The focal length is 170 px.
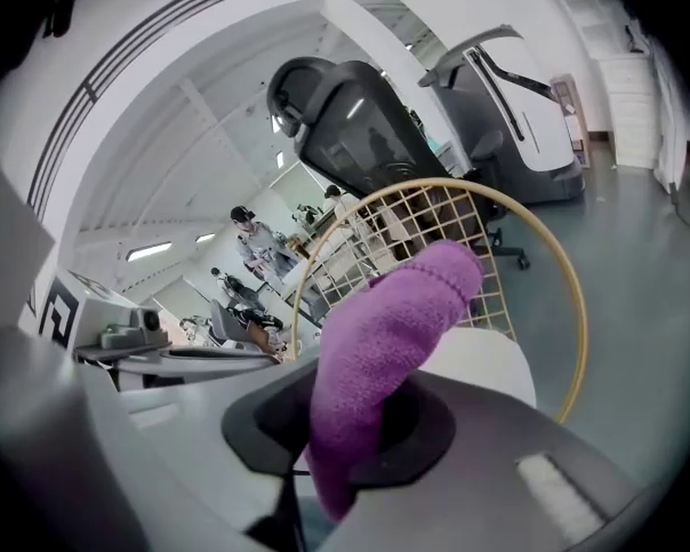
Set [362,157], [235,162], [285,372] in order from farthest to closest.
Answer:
[235,162] → [362,157] → [285,372]

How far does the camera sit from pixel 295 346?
401 millimetres

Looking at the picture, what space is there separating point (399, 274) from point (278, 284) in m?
1.174

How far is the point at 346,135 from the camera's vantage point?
39.7 cm

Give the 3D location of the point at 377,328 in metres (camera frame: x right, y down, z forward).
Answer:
(0.012, 0.019, 0.061)

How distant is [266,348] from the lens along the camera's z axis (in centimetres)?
149.8

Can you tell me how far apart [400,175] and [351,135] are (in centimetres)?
19.3

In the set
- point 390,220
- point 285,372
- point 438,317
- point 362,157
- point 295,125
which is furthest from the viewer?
point 390,220

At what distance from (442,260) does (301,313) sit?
4.164 feet

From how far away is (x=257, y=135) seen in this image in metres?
2.638

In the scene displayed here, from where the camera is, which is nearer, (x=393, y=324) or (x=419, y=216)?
(x=393, y=324)

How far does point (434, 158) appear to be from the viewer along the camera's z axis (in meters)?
0.364

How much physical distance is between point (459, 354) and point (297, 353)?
35.9 cm

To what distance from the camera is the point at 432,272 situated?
0.215 ft

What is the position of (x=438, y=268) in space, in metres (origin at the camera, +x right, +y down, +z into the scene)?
(0.038, -0.003, 0.066)

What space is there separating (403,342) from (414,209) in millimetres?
590

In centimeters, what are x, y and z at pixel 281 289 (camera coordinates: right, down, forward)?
(-43.7, 9.5, 114.3)

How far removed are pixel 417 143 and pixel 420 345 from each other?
1.528 feet

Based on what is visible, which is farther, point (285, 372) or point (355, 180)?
point (355, 180)

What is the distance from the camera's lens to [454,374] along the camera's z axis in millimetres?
255

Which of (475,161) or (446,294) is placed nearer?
(446,294)

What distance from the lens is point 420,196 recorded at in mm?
518

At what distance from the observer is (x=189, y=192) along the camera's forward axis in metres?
2.317
